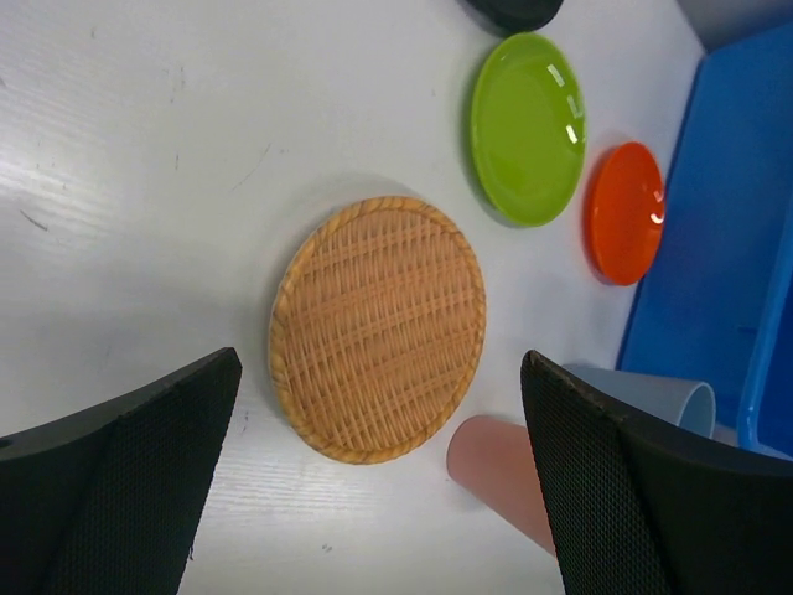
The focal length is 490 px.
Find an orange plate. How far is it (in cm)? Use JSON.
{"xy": [626, 210], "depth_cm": 52.5}
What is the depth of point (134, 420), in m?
0.090
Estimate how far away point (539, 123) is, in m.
0.413
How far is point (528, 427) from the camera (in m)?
0.136
